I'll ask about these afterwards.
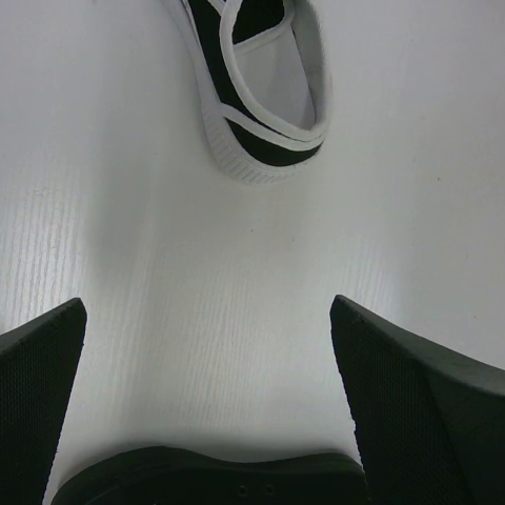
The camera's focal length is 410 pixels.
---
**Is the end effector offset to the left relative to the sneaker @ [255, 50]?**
Yes

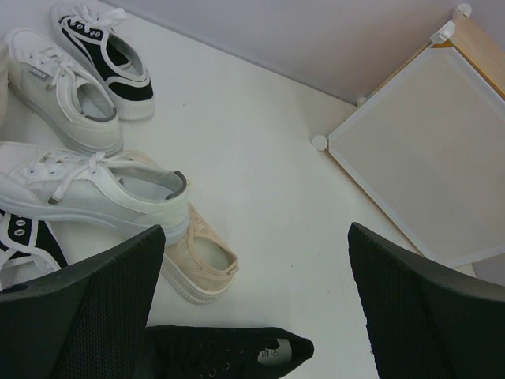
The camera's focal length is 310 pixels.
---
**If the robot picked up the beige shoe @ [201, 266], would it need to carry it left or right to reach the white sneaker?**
Left

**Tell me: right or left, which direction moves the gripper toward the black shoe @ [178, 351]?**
Left

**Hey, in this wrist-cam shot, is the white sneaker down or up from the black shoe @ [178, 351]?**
Up

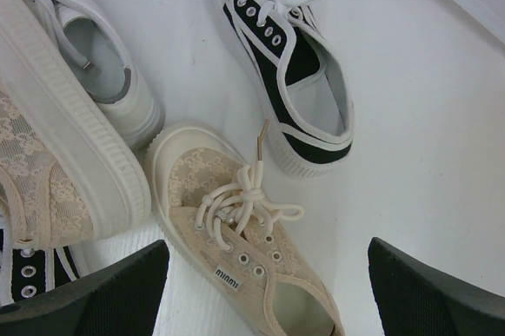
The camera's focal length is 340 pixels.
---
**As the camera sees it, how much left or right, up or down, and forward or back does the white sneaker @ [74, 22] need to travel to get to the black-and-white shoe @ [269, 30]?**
Right by 16.1 cm, then down by 0.7 cm, then forward by 0.2 cm

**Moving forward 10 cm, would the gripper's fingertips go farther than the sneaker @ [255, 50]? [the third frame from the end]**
No

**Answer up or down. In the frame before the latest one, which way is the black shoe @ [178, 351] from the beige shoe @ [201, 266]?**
Down

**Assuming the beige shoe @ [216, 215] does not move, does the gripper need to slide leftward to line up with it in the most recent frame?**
Yes

